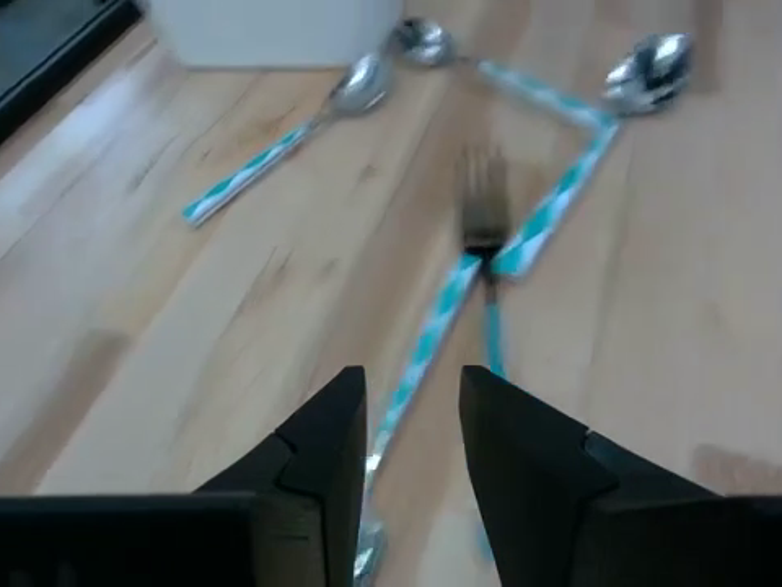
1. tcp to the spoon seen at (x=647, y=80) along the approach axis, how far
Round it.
24 cm
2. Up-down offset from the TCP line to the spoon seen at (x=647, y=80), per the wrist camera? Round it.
up 7 cm
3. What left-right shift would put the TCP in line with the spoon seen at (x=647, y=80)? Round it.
right 16 cm
